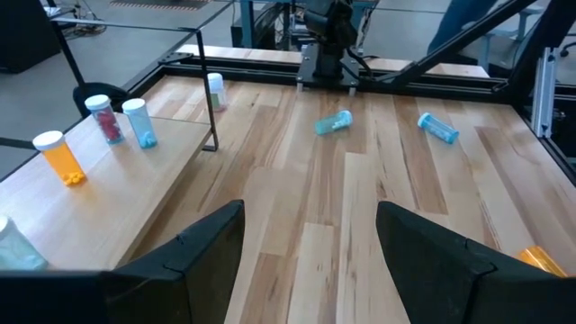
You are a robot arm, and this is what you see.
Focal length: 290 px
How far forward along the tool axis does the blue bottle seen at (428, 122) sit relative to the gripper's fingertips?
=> ~38.4 cm.
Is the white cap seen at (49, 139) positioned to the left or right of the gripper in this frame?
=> Left.
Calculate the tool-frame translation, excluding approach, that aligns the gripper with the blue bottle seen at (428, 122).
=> 22.1 cm to the right and 4.5 cm down.
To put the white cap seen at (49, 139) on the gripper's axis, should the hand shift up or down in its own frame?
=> Down.
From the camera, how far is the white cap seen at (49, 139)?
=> ~30.2 cm.
